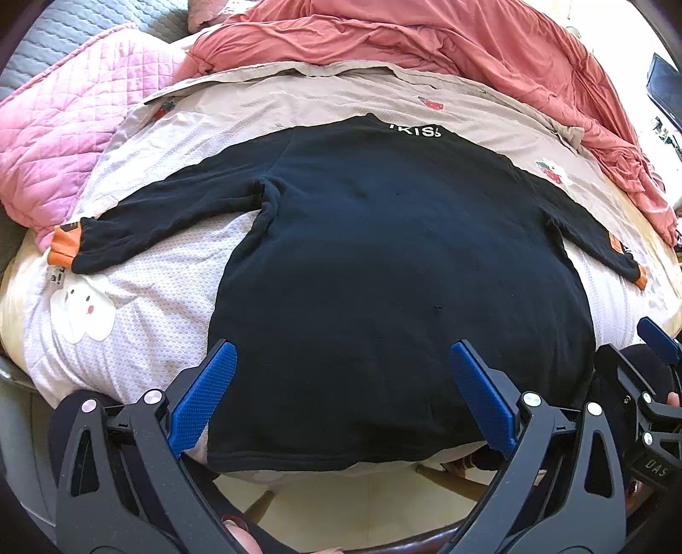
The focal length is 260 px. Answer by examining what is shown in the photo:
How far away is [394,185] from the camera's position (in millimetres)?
294

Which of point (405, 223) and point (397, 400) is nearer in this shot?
point (397, 400)

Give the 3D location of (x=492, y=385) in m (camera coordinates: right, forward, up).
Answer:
(0.053, 0.074, -0.039)

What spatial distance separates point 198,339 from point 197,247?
3.79 inches

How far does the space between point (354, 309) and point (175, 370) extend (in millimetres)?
158

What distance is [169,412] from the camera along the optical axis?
0.060 metres

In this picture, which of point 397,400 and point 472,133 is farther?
point 472,133

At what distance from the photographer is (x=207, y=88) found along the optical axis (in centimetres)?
40.6

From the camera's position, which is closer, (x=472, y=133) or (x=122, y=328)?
(x=122, y=328)

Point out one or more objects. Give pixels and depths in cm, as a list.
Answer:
- pale mauve bed cover [297,102]: 40.4 cm
- black sweatshirt [384,255]: 23.6 cm

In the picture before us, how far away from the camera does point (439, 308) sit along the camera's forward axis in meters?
0.214

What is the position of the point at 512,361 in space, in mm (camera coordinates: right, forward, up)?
(157, 192, -81)

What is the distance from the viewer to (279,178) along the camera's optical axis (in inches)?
10.82

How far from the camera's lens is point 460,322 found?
209 mm

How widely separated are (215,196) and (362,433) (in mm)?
271

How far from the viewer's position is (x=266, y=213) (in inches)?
9.34

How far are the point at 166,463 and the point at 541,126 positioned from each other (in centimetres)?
88.5

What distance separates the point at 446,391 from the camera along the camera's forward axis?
0.180m
